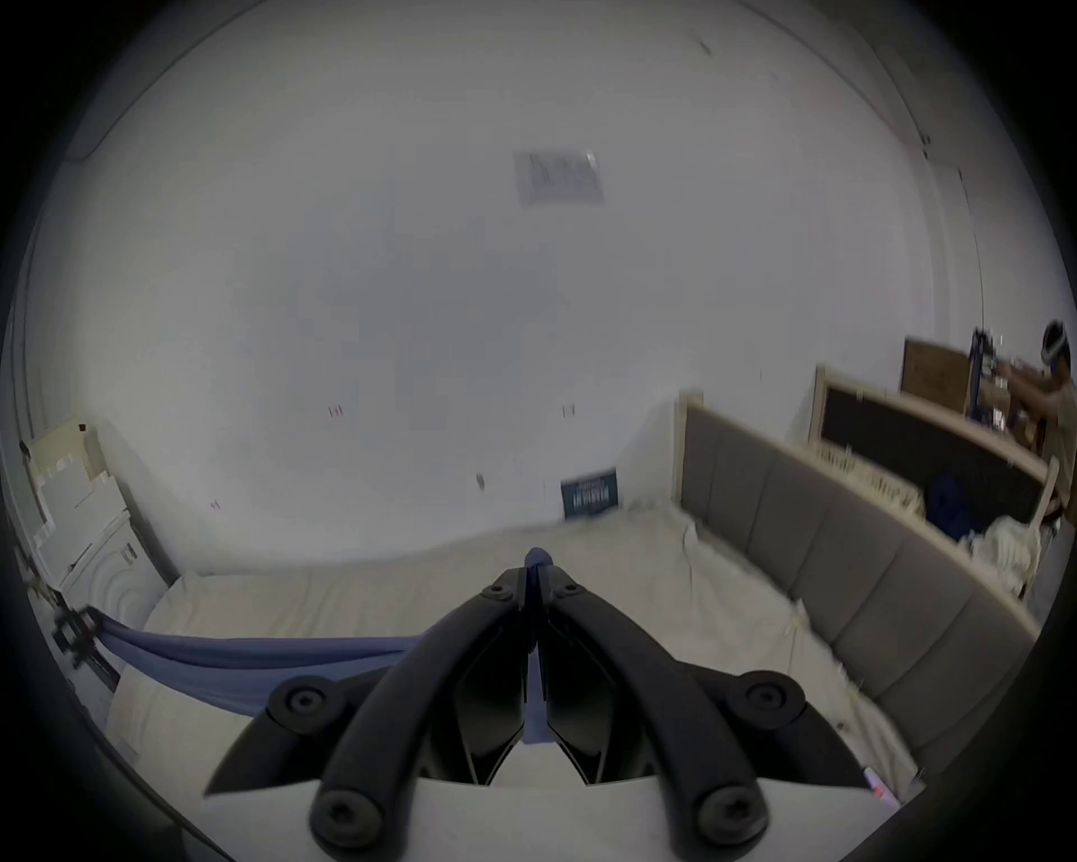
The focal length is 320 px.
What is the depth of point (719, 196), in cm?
71.4
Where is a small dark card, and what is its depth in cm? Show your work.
Position in the image: (589, 493)
Edges: (562, 503), (617, 488)
Size in pixels = √((617 - 562)² + (503 - 488)²) = 57 px
Actual size ≈ 17.6 cm
Distance = focal length · actual size / size in pixels = 320 · 17.6 / 57 = 98.8 cm
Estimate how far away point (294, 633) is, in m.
0.53
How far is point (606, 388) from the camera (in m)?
0.85
